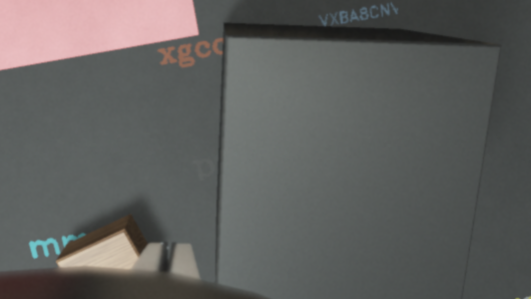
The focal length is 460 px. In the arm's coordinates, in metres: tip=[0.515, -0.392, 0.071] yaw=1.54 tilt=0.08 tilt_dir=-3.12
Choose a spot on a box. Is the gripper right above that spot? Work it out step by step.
Box: at (351, 167)
Going straight down, the gripper lands at: (198, 107)
Gap right in the picture ≈ 0.054 m
Gap up in the picture ≈ 0.000 m
Picture right, in the arm's axes = (cos(yaw), sin(yaw)) = (cos(1.54), sin(1.54)) = (0.031, 1.000)
Picture up, in the arm's axes = (-sin(yaw), cos(yaw)) = (-1.000, 0.031)
Move = gap right × picture right + gap up × picture up = 0.054 × (0.031, 1.000) + 0.000 × (-1.000, 0.031) = (0.002, 0.054) m
Goal = tip + move = (0.515, -0.392) + (0.002, 0.054) = (0.517, -0.338) m
Distance to move = √(0.002² + 0.054²) = 0.054 m
Lined up (within 0.02 m)? 0.054 ≥ 0.02, so no
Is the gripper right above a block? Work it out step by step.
Block: at (106, 247)
Going straight down, the gripper lands at: (198, 107)
Gap right in the picture ≈ -0.045 m
Gap up in the picture ≈ -0.066 m
Picture right, in the arm's axes = (cos(yaw), sin(yaw)) = (cos(1.54), sin(1.54)) = (0.031, 1.000)
Picture up, in the arm's axes = (-sin(yaw), cos(yaw)) = (-1.000, 0.031)
Move = gap right × picture right + gap up × picture up = -0.045 × (0.031, 1.000) + (-0.066) × (-1.000, 0.031) = (0.065, -0.047) m
Goal = tip + move = (0.515, -0.392) + (0.065, -0.047) = (0.580, -0.439) m
Distance to move = √(0.065² + (-0.047)²) = 0.080 m
Lined up (within 0.02 m)? 0.080 ≥ 0.02, so no
